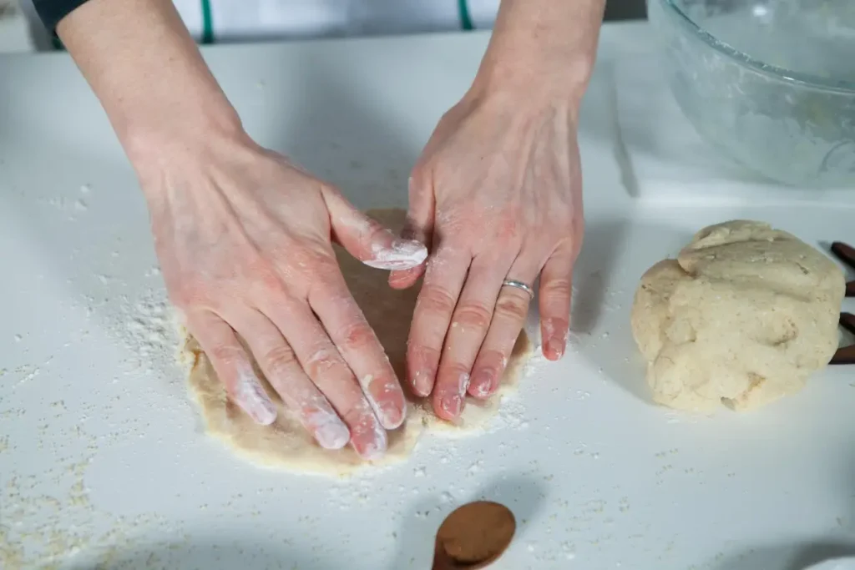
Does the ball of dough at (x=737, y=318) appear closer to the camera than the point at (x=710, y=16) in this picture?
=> yep
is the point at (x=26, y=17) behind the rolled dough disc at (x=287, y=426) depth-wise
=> yep
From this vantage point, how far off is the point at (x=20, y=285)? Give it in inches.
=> 27.0 inches
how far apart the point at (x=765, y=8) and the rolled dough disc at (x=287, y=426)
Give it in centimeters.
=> 42.4 centimeters
